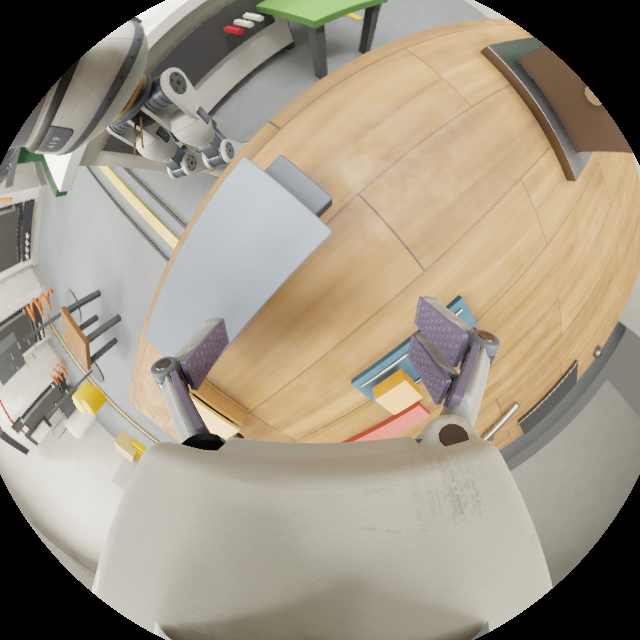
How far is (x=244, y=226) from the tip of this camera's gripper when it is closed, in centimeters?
10.6

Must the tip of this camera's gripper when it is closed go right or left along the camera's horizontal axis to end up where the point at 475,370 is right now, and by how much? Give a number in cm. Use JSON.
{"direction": "right", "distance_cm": 5.2}

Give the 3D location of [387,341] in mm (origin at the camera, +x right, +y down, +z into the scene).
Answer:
(92, 29, 281)

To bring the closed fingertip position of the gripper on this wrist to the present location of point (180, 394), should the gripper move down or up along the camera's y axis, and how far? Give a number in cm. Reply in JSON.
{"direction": "down", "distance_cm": 2.2}

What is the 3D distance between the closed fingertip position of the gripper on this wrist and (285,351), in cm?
17.9

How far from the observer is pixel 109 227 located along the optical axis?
0.973 m

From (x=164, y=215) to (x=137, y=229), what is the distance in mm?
272

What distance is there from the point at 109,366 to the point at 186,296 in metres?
2.915

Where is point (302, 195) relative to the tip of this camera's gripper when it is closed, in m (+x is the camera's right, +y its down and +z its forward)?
(-0.014, -0.106, 0.022)

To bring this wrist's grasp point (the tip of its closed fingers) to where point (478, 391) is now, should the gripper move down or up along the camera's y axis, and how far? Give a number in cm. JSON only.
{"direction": "down", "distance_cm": 1.7}

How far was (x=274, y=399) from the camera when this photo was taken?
345mm

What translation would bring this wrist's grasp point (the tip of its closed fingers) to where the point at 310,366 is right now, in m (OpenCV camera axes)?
(-0.014, 0.062, 0.177)

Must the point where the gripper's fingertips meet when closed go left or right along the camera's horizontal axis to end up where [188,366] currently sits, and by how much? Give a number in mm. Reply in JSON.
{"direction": "left", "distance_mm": 61}

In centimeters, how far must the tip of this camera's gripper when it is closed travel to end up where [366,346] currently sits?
17.1

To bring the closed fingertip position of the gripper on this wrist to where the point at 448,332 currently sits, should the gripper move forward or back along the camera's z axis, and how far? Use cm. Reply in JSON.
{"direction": "back", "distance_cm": 4.1}

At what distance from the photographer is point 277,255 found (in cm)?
16.6

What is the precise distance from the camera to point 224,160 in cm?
52.1

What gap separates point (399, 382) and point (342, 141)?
0.294 metres

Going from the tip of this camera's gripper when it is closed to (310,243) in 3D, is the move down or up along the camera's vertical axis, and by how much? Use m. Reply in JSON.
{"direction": "up", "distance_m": 0.066}

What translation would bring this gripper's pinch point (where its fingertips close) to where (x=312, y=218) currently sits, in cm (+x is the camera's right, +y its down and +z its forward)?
(-0.6, -8.4, 2.2)
